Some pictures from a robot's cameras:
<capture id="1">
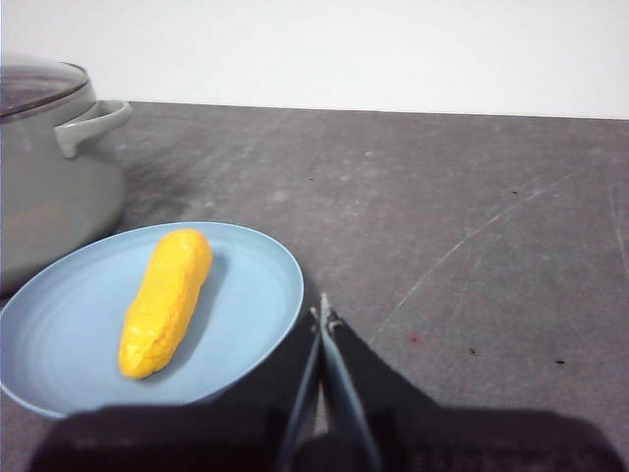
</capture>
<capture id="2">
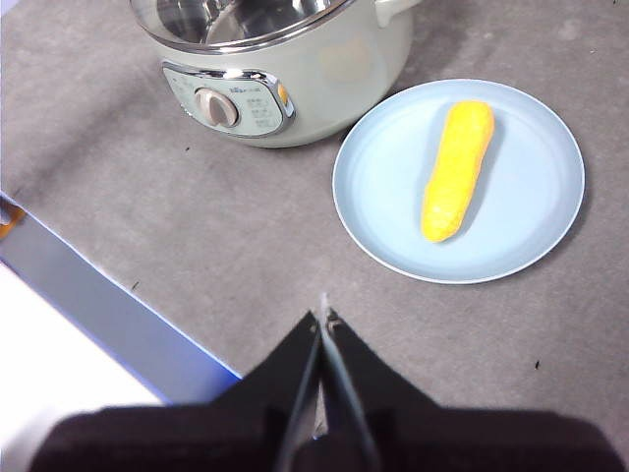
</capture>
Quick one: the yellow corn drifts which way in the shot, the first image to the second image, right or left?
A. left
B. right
B
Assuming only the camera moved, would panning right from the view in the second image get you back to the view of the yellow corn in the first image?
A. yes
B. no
A
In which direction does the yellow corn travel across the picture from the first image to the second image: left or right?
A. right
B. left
A
